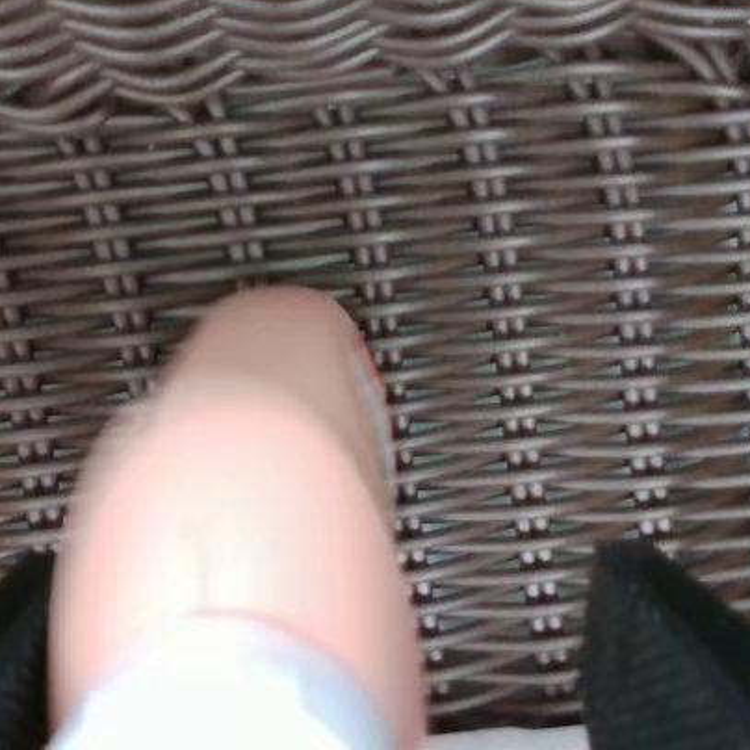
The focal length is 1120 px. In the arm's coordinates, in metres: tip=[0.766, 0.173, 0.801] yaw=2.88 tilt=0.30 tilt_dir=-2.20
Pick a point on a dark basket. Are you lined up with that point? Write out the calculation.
Dark basket: at (552, 110)
Going straight down, the gripper lands at: (280, 444)
Gap right in the image ~ 0.044 m
Gap up in the image ~ 0.054 m
Image right, in the arm's axes = (cos(yaw), sin(yaw)) = (cos(2.88), sin(2.88)) = (-0.966, 0.259)
Image up, in the arm's axes = (-sin(yaw), cos(yaw)) = (-0.259, -0.966)
Move = gap right * image right + gap up * image up = 0.044 * (-0.966, 0.259) + 0.054 * (-0.259, -0.966) = (-0.056, -0.041) m
Target = tip + move = (0.766, 0.173) + (-0.056, -0.041) = (0.710, 0.132) m
Distance to move = sqrt((-0.056)**2 + (-0.041)**2) = 0.069 m
Lined up (within 0.02 m)? 0.069 >= 0.02, so no
